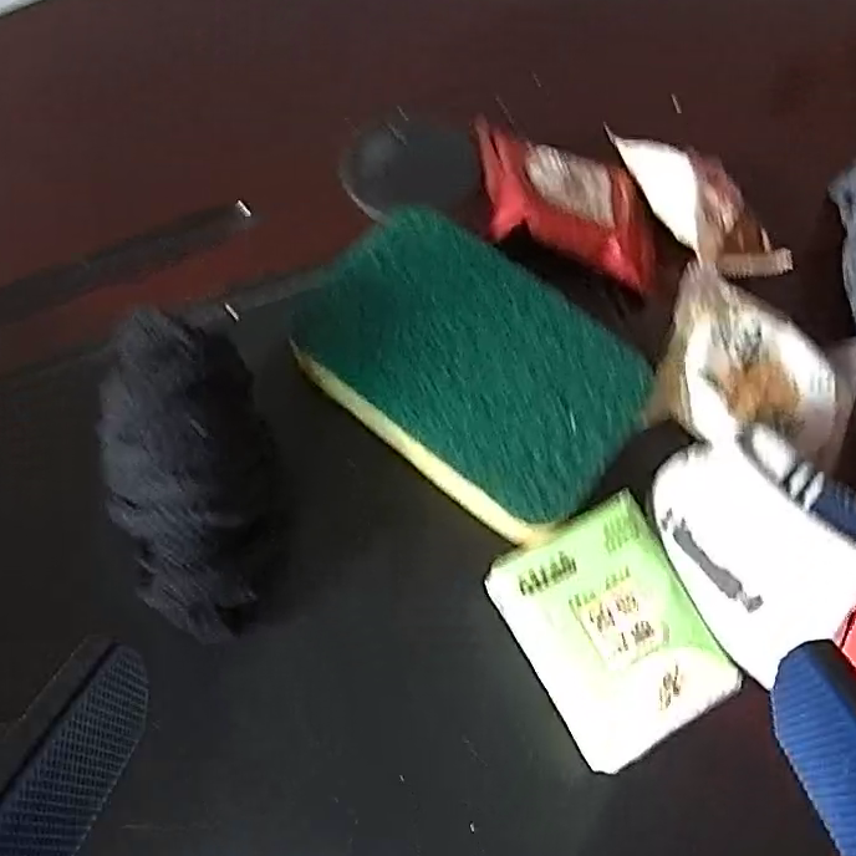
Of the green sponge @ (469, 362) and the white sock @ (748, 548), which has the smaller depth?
white sock
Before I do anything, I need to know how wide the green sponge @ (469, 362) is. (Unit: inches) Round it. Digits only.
3
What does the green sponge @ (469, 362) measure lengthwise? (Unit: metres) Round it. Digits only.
0.11
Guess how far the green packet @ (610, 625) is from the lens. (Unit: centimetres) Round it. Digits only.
22
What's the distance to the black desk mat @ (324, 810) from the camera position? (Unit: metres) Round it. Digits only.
0.22
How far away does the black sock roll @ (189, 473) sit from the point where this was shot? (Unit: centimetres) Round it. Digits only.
20
